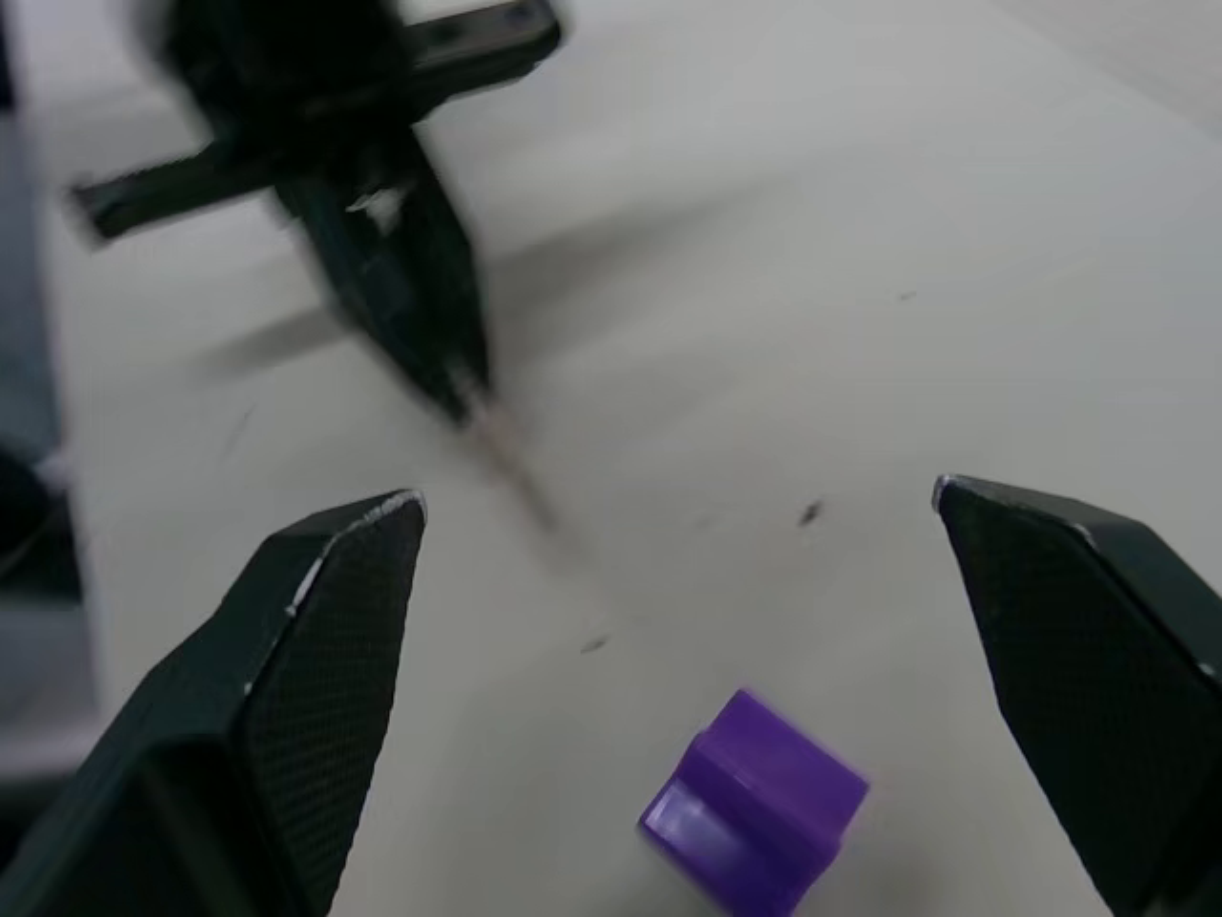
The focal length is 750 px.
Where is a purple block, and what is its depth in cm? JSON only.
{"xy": [753, 812], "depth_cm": 12.8}
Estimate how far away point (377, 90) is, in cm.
16.2
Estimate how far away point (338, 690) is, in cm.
7.2
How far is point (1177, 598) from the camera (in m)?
0.065
